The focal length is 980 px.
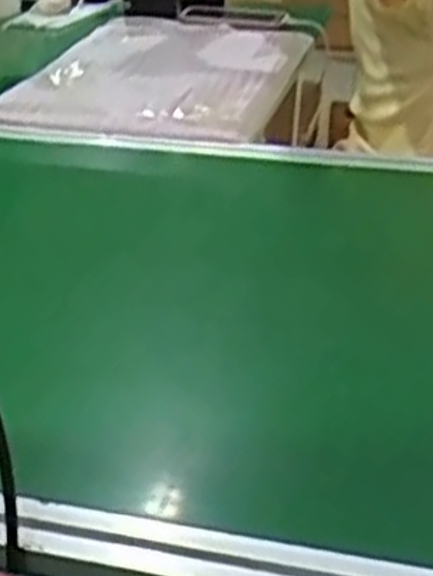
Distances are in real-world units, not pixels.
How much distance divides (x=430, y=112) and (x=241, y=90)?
22.8cm

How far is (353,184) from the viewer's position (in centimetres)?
99.1

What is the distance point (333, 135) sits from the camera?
2.226 m

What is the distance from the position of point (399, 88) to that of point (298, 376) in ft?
1.887

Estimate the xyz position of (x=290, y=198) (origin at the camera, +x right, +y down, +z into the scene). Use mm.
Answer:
(71, -87, 984)

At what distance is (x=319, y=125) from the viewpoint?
88.42 inches

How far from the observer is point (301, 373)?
78.3 cm

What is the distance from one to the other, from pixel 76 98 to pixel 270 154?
30.2 centimetres

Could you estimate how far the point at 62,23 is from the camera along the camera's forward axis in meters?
1.630

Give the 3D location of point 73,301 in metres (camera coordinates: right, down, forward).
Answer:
(-0.127, 0.012, 0.866)

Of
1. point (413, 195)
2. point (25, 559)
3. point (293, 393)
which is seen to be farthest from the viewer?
point (413, 195)

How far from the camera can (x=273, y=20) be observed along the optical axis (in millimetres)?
1563

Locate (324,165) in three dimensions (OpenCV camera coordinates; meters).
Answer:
(0.104, -0.119, 0.990)

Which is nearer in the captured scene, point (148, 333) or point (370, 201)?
point (148, 333)

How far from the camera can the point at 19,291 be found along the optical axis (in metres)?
0.892

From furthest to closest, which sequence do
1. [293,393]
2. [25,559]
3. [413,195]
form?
[413,195] → [293,393] → [25,559]

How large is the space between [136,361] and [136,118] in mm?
352

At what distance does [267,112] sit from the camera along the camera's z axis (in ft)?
4.080

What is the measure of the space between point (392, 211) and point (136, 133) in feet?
0.925

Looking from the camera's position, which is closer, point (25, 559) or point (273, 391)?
point (25, 559)

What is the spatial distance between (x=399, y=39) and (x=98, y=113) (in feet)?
1.221

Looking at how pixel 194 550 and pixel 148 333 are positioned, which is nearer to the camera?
pixel 194 550

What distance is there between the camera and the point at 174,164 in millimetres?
964
